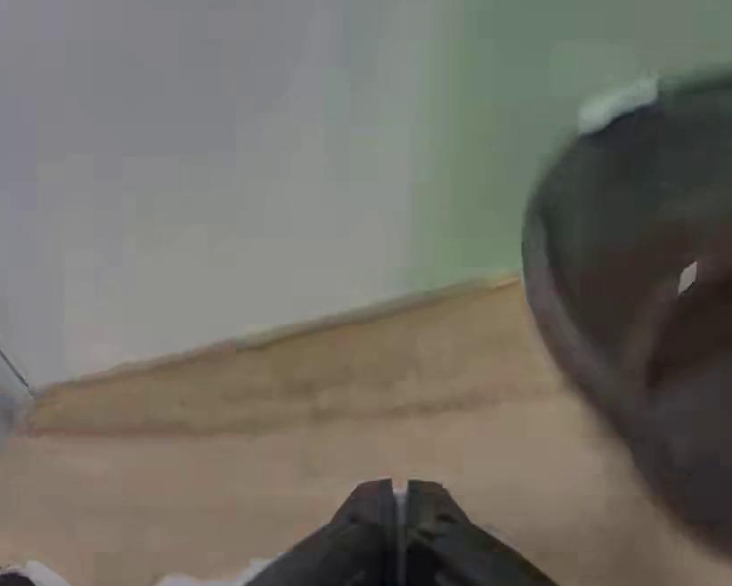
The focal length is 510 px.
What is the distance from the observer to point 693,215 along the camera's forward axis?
13.13 inches

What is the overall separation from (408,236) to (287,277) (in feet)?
0.43

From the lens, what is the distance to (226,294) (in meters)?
0.53

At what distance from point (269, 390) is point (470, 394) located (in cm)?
20.4

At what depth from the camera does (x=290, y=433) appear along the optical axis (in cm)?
42.9

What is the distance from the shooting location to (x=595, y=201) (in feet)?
0.98

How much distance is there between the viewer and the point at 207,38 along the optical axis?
37.3 cm

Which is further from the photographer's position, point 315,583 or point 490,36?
point 490,36

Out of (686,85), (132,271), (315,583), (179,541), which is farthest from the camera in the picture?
(132,271)

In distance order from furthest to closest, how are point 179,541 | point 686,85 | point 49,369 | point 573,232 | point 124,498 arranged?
point 49,369 → point 124,498 → point 179,541 → point 686,85 → point 573,232

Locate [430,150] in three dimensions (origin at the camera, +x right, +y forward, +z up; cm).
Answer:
(5.3, 40.8, 11.8)

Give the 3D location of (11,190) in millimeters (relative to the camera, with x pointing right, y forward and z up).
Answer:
(-411, 485, 111)

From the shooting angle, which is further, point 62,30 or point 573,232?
point 62,30

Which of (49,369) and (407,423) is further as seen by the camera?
(49,369)

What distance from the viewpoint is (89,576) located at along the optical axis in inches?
14.36

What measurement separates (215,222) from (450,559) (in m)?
0.45

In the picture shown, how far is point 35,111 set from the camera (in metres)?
0.43

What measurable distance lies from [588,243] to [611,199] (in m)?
0.04

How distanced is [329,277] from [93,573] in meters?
0.36

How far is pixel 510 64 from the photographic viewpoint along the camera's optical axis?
355 millimetres

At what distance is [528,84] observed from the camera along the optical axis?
1.189ft

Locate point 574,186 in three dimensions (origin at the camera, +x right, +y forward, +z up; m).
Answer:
(0.128, 0.288, 0.065)

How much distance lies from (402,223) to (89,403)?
47.2cm
